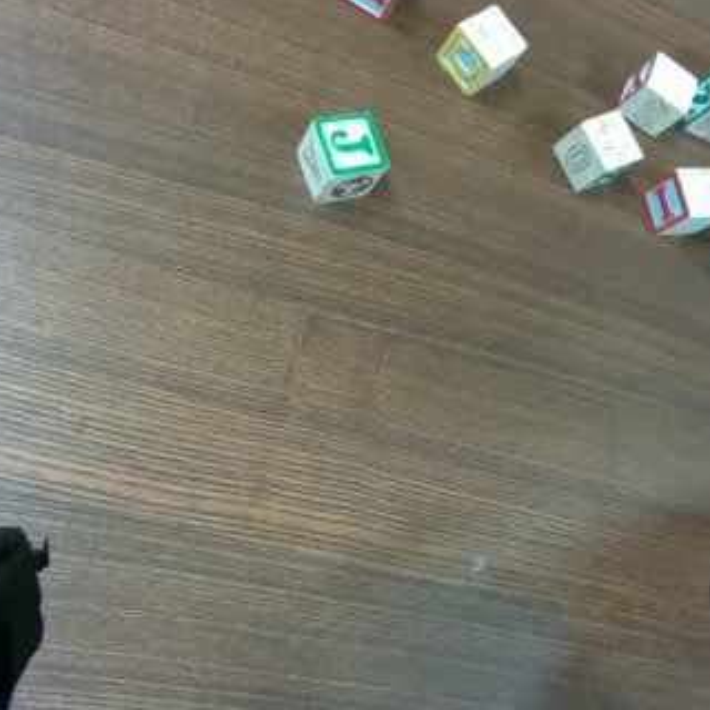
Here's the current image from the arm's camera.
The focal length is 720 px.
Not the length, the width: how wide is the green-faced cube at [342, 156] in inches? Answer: roughly 1.6 in
